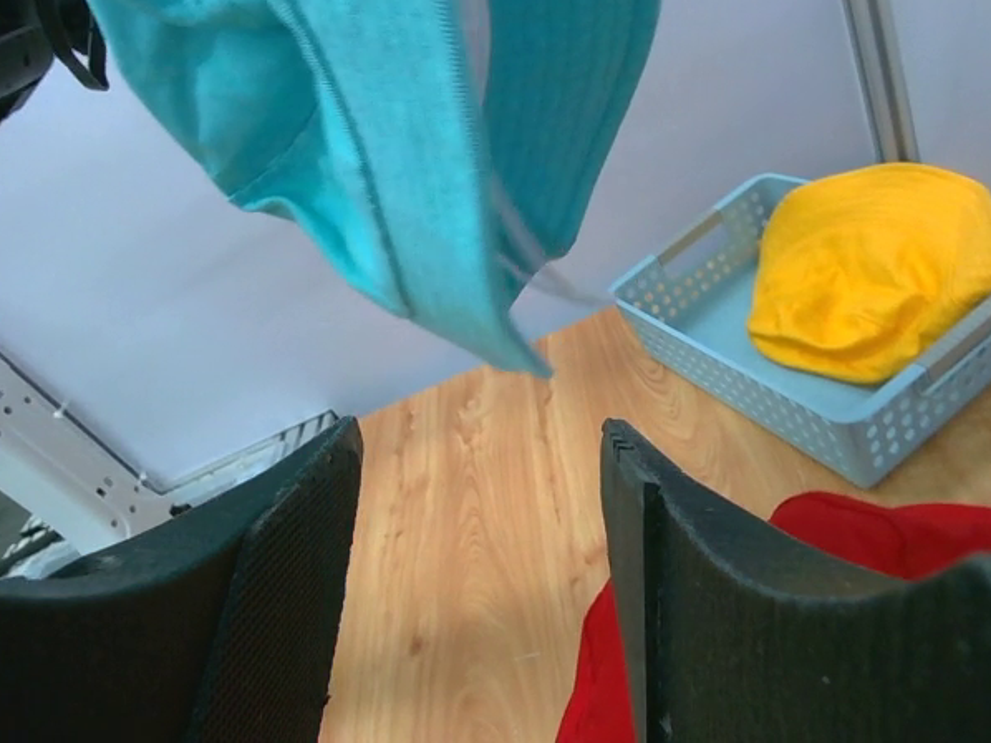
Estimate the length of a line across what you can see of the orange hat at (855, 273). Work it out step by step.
Physical size ≈ 21.0 cm
Edges: (758, 347), (976, 182)
Apparent size = √((976 − 758)² + (347 − 182)²) = 273 px
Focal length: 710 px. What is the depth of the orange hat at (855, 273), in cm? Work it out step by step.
Distance = focal length × physical size / apparent size = 710 × 21.0 / 273 = 54.6 cm
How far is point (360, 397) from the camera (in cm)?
91.1
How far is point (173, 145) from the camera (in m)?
0.72
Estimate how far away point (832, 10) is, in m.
0.68
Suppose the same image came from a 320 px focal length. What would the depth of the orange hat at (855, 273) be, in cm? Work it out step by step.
Distance = focal length × physical size / apparent size = 320 × 21.0 / 273 = 24.6 cm
